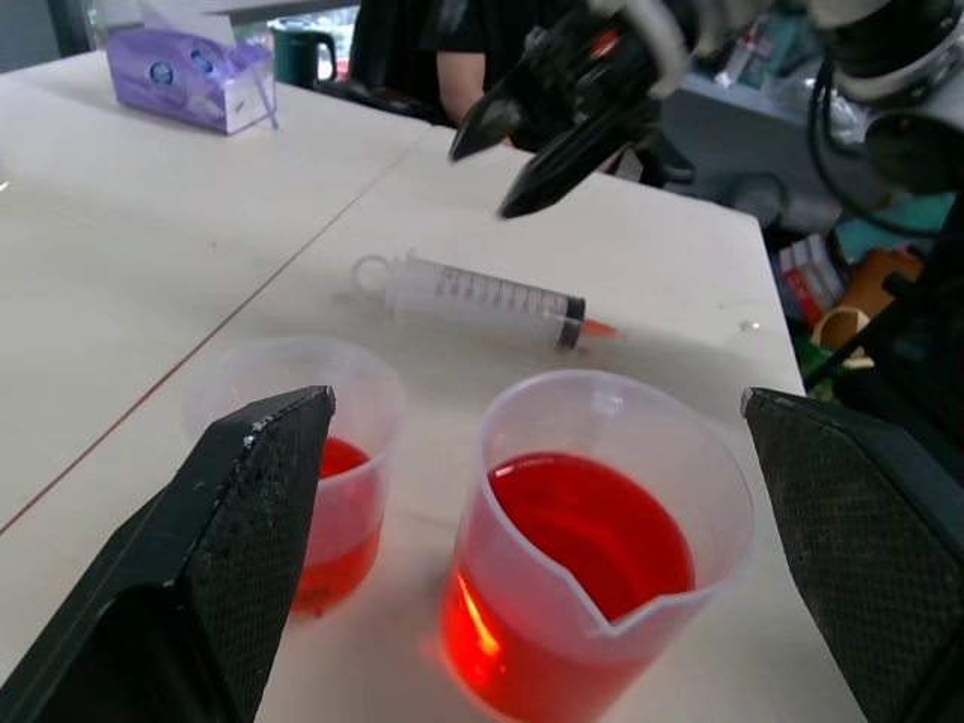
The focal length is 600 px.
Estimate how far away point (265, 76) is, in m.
0.591
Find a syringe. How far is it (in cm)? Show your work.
Position in the image: (419, 286)
Edges: (353, 274), (595, 321)
Apparent size = sqrt((595 - 353)^2 + (321 - 274)^2) = 247 px
Real size ≈ 17.4 cm
Depth = focal length * real size / apparent size = 600 * 17.4 / 247 = 42.3 cm
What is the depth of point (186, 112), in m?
0.556
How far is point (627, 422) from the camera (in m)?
0.233
